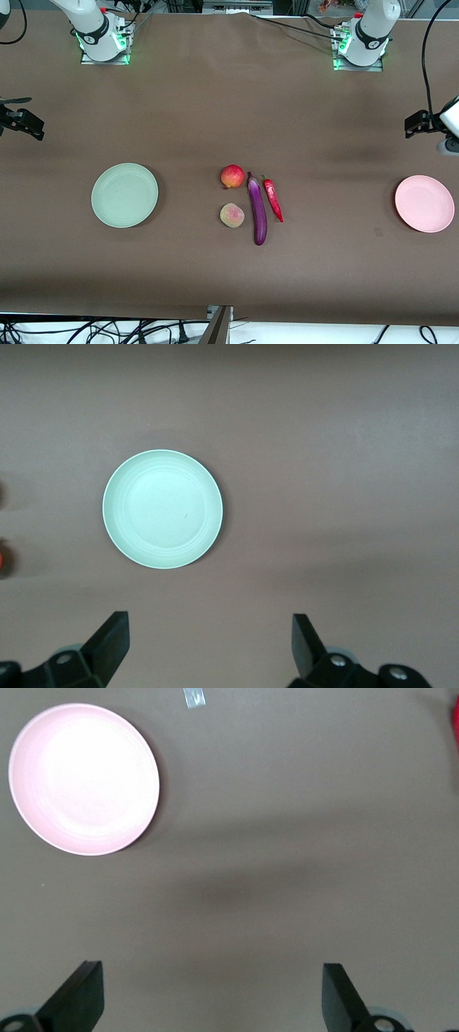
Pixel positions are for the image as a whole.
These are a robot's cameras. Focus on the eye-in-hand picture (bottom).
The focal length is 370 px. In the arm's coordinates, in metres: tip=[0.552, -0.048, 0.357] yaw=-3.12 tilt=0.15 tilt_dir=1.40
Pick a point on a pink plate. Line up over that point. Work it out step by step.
Pink plate: at (83, 779)
Going straight down, the gripper lands at: (237, 815)
Offset right in the image ≈ -0.208 m
Offset up in the image ≈ 0.054 m
Image right, in the arm's axes = (cos(yaw), sin(yaw)) = (cos(-3.12), sin(-3.12)) = (-1.000, -0.022)
Image up, in the arm's axes = (-sin(yaw), cos(yaw)) = (0.022, -1.000)
Move = offset right × image right + offset up × image up = -0.208 × (-1.000, -0.022) + 0.054 × (0.022, -1.000) = (0.209, -0.049) m
Goal = tip + move = (0.552, -0.048) + (0.209, -0.049) = (0.761, -0.097) m
Distance to move = √(0.209² + (-0.049)²) = 0.215 m
Lined up before moving (within 0.02 m)? 0.215 ≥ 0.02, so no
